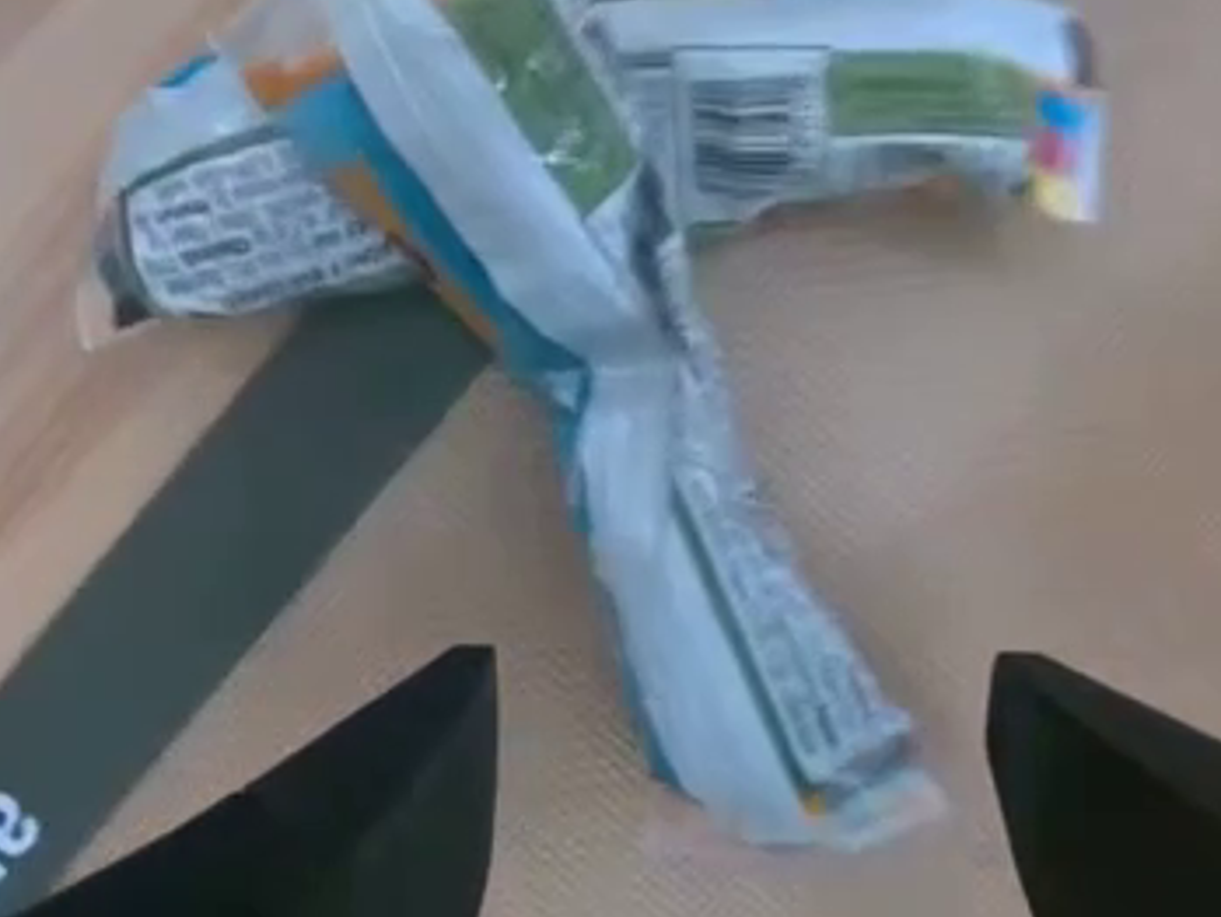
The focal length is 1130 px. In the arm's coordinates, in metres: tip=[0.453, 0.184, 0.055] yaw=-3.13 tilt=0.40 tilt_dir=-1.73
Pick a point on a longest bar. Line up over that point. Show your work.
Longest bar: pixel (708, 561)
Where the gripper would land: (704, 694)
Error right in the picture ≈ 0.000 m
Error up in the picture ≈ 0.016 m
Picture right, in the arm's axes = (cos(yaw), sin(yaw)) = (cos(-3.13), sin(-3.13)) = (-1.000, -0.012)
Picture up, in the arm's axes = (-sin(yaw), cos(yaw)) = (0.012, -1.000)
Move = error right · picture right + error up · picture up = 0.000 · (-1.000, -0.012) + 0.016 · (0.012, -1.000) = (0.000, -0.016) m
Goal = tip + move = (0.453, 0.184) + (0.000, -0.016) = (0.453, 0.168) m
Distance to move = √(0.000² + (-0.016)²) = 0.016 m
Lined up before moving (within 0.02 m)? 0.016 < 0.02, so yes
